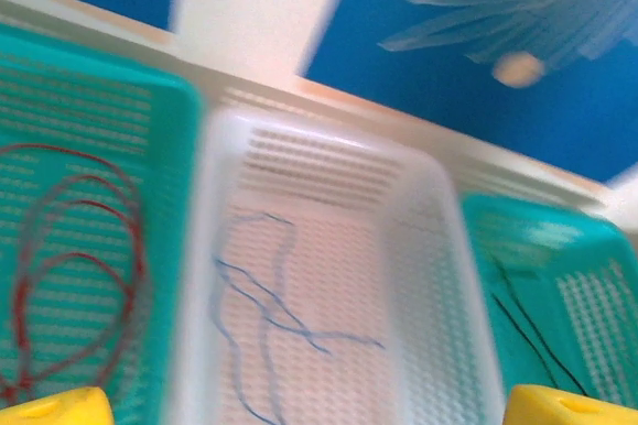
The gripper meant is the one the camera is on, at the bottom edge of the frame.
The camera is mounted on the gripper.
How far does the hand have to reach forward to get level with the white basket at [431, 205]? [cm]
About 37 centimetres
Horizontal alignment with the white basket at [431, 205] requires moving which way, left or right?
Right
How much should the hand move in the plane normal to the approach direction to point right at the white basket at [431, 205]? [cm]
Right: 14 centimetres; down: 9 centimetres
